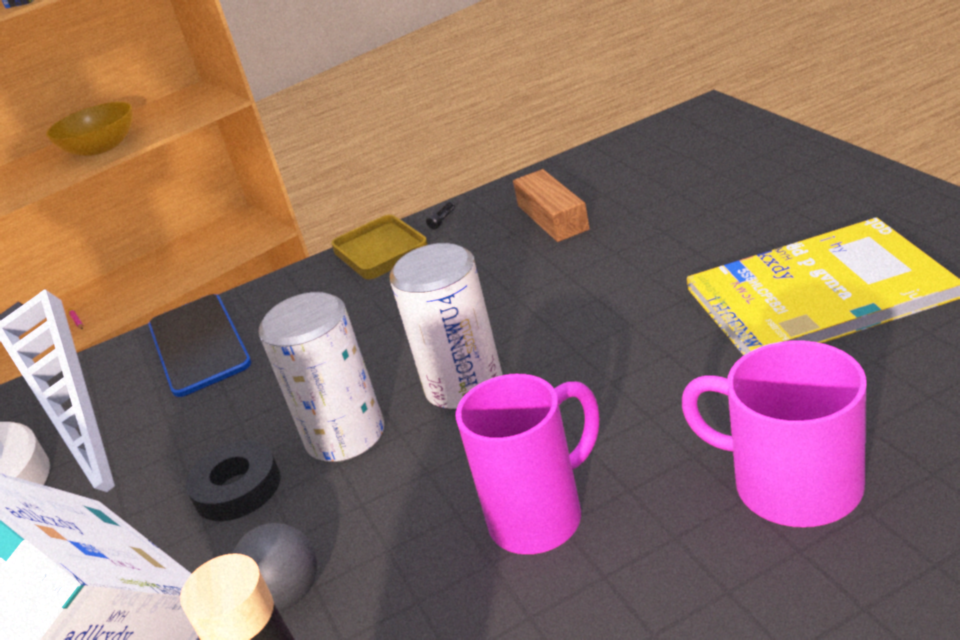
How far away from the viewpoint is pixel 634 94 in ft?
11.227

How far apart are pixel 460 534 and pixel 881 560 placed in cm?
27.0

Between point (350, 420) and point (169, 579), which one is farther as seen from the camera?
point (350, 420)

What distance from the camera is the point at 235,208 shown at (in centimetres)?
201.2

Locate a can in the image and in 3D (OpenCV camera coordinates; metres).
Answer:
[322,376], at (-0.115, 0.041, 0.725)

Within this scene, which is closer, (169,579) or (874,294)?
(169,579)

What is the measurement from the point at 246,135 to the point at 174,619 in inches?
57.06

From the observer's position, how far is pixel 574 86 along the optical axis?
11.792ft

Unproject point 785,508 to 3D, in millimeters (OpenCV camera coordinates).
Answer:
(193, 119, 624)

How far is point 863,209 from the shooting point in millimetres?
917

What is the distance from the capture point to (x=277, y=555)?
2.074ft

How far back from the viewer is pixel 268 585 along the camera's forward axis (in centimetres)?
62.8

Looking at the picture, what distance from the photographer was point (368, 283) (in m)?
0.995

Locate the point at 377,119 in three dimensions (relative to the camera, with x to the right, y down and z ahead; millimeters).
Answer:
(-386, -756, 3730)

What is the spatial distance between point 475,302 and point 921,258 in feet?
1.223

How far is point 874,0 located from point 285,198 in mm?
2768

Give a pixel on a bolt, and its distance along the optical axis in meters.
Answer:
(439, 216), 1.060 meters

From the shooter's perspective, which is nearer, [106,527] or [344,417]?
[106,527]

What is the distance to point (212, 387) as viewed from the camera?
0.899 m
